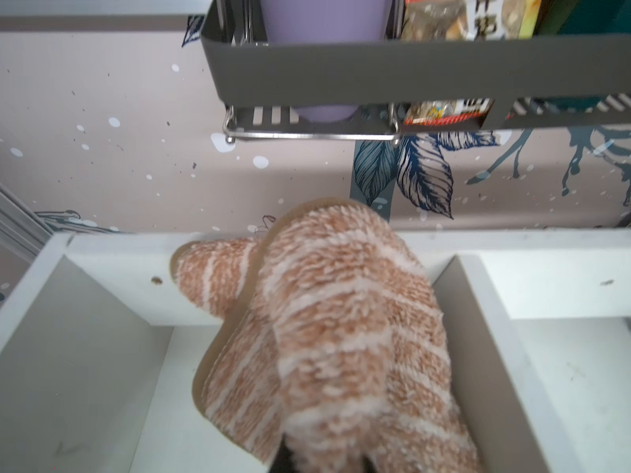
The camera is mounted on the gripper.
1. How far is the surface at column 483, row 143 away from the surface at column 564, row 442? Roughly is fine.
roughly 17 inches
2. Where along the depth axis is the surface at column 44, row 176, counting from the camera? Roughly is fine.
roughly 16 inches
3. I need to know which of the surface at column 483, row 143 and the surface at column 314, row 335 is farther from the camera.
the surface at column 483, row 143
4. Say the depth of the surface at column 124, row 424. Roughly is fine.
roughly 6 inches
5. Can you tell how far the surface at column 622, row 445 is from the camera? Roughly is fine.
roughly 6 inches
